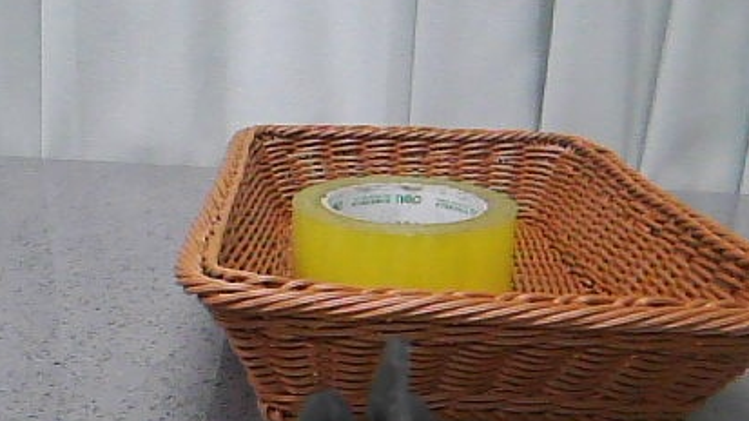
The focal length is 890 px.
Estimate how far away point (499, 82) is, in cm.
76.8
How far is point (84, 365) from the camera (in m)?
0.389
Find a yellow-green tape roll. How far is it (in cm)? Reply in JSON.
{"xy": [378, 231], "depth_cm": 38.9}
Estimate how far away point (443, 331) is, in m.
0.305
